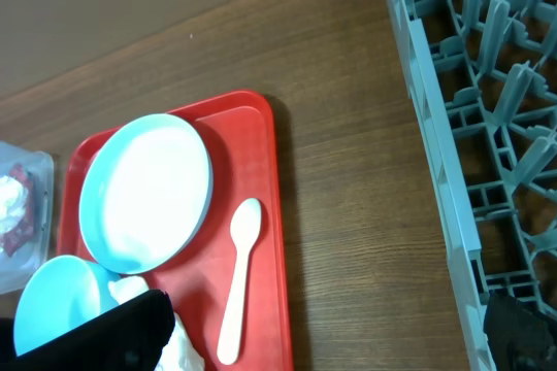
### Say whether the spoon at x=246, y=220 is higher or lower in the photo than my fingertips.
higher

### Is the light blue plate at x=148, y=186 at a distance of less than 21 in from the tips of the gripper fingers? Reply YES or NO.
YES

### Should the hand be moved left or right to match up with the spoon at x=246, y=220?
left

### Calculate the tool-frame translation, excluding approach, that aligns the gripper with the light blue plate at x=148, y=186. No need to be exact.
left by 21 cm; down by 9 cm

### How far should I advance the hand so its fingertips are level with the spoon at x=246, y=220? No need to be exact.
roughly 22 cm

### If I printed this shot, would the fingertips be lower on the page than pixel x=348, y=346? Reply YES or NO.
NO

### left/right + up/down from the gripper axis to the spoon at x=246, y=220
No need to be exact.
left by 8 cm; down by 10 cm

